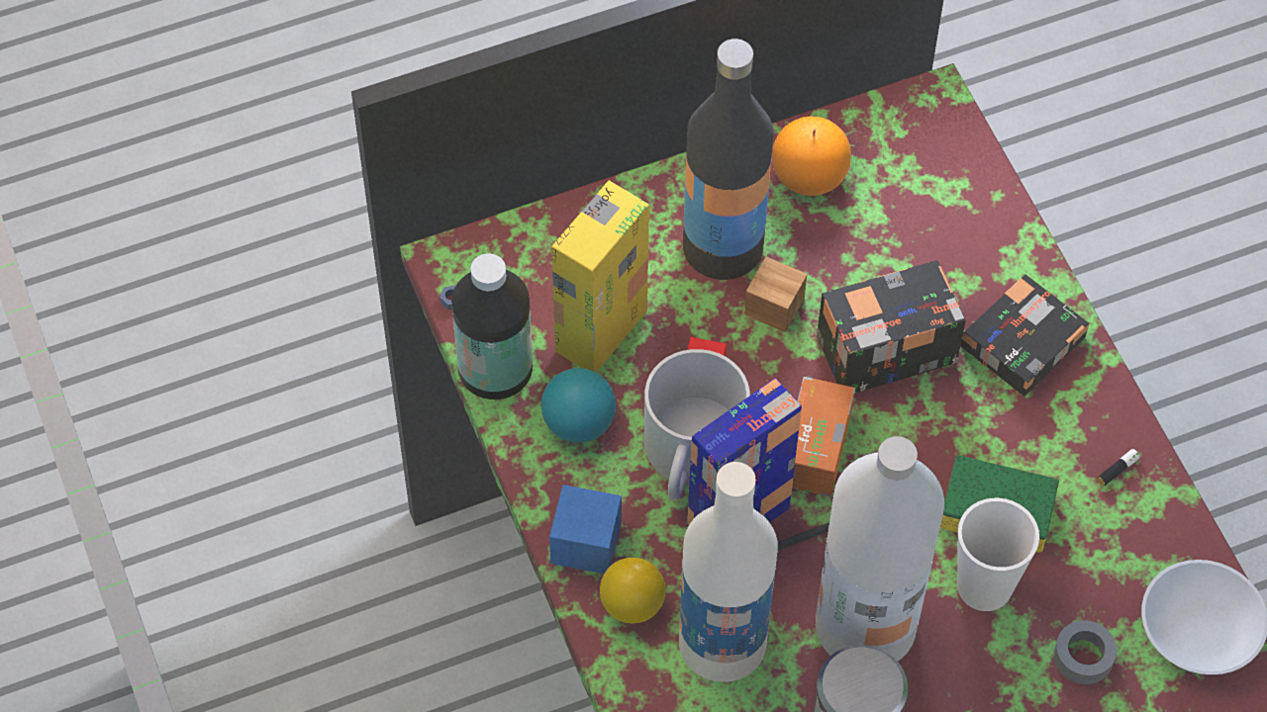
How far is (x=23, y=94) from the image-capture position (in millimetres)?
3500

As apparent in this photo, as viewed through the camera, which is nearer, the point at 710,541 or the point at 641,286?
the point at 710,541

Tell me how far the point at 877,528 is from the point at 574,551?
1.096 feet

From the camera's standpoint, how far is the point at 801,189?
2.591 m

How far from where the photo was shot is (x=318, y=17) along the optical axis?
140.33 inches

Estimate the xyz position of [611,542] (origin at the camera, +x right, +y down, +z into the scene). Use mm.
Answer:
(-19, 161, 2387)

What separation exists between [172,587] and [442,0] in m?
0.886

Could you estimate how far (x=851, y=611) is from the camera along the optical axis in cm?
228.8

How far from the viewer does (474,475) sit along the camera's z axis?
10.322 feet

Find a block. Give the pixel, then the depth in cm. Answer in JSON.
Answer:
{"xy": [585, 529], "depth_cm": 238.5}

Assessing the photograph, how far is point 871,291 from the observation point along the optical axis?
2.481m

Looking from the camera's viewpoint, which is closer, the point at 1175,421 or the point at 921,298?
the point at 921,298

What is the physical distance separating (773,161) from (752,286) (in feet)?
0.468

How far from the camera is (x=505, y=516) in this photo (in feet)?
10.503

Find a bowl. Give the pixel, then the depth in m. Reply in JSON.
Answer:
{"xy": [1205, 617], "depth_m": 2.400}

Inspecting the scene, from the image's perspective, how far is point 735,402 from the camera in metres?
2.476

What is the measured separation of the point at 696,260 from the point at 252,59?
3.751 ft

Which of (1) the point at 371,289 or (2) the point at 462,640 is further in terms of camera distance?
(1) the point at 371,289

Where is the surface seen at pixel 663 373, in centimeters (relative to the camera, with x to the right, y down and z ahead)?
(2.7, 1.5, 244.8)
